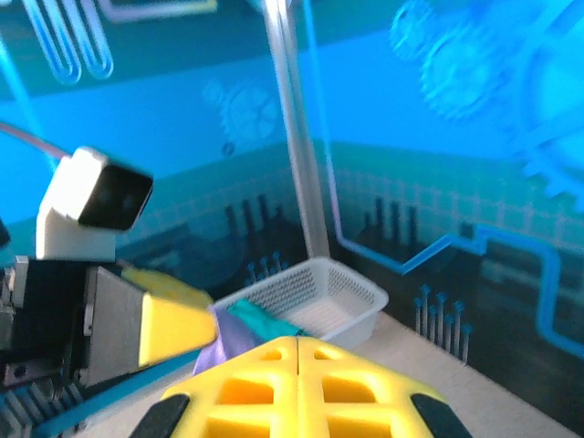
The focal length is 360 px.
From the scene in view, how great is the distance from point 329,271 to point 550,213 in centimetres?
51.6

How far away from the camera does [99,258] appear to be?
0.22 m

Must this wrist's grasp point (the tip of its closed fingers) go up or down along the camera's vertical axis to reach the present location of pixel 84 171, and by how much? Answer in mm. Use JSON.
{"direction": "up", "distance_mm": 63}

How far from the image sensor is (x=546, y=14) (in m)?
0.39

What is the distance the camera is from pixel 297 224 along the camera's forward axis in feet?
3.07

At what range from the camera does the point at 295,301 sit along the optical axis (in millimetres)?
889

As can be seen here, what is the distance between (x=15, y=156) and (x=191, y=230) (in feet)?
1.11

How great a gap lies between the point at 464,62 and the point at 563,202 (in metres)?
0.22

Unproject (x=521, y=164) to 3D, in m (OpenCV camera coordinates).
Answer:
(0.298, -0.076, 0.462)

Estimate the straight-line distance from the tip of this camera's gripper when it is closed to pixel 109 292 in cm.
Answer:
13.0

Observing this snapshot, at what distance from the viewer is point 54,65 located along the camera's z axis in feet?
1.95

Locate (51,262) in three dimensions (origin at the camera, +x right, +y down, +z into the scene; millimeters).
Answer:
(-122, 20, 178)

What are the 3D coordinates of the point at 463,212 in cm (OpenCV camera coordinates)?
(26.8, -1.7, 56.1)

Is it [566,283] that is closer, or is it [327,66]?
[566,283]

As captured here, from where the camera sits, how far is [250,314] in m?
0.76

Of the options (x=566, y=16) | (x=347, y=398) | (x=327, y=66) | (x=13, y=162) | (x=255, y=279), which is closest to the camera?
(x=347, y=398)

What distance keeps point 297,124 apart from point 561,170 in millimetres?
547

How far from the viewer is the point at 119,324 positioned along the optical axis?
6.95 inches

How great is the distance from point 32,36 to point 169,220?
0.39 metres

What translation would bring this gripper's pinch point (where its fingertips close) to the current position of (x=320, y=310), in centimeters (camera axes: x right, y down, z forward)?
(6.6, 18.2, 78.5)

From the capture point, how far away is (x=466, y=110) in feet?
1.64

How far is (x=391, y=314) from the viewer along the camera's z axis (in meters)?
0.81

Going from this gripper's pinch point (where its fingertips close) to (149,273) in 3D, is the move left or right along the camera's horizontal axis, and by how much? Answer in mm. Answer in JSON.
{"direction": "left", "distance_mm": 89}

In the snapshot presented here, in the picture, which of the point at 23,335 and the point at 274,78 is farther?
the point at 274,78

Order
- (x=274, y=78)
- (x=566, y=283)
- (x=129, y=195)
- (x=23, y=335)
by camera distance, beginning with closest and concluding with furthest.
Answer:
(x=23, y=335) < (x=129, y=195) < (x=566, y=283) < (x=274, y=78)

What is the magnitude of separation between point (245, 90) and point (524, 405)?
2.566ft

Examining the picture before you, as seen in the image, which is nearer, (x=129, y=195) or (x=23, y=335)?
(x=23, y=335)
